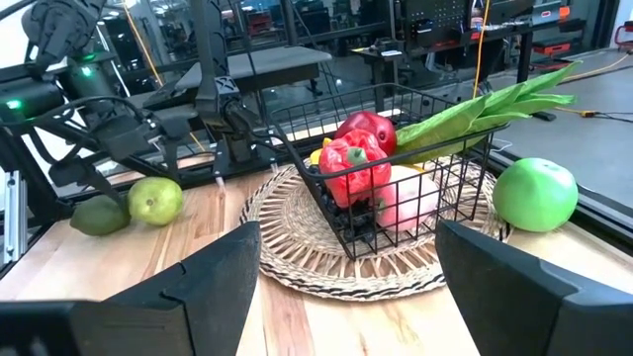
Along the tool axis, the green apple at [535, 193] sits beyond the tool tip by 214 mm.
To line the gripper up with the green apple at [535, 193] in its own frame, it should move 214 mm to the right and 78 mm down.
